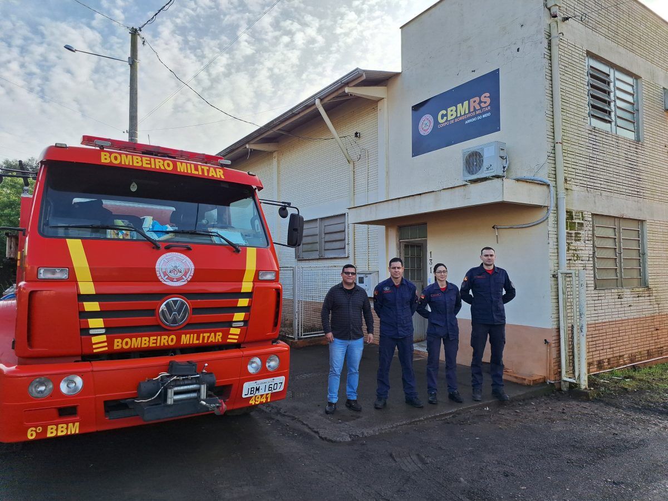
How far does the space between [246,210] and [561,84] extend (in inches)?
225

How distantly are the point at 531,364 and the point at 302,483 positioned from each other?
4.66 metres

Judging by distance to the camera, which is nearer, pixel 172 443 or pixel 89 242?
pixel 89 242

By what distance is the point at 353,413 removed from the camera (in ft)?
17.9

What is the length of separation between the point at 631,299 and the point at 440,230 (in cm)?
361

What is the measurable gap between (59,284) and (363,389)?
14.2 feet

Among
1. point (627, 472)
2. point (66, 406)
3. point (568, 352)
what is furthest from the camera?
point (568, 352)

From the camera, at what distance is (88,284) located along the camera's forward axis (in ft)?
11.3

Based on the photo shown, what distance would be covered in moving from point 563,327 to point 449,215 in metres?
2.73

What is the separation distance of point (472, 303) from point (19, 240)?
529cm

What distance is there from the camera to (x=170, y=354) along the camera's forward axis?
3861mm

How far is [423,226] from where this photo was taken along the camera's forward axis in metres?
9.10

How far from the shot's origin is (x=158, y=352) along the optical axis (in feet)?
12.6

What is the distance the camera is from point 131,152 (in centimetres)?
431

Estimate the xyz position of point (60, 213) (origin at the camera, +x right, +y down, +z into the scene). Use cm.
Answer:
(-224, -30, 371)

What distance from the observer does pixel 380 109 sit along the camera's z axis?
1017 centimetres

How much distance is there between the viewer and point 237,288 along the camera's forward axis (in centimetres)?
410

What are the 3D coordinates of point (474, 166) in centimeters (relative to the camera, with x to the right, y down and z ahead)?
(230, -138, 739)

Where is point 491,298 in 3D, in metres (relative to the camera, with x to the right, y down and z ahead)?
(2.12, 0.65, 6.06)

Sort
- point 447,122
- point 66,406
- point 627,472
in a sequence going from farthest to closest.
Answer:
1. point 447,122
2. point 627,472
3. point 66,406

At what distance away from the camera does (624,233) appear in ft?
27.1

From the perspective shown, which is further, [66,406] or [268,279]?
[268,279]
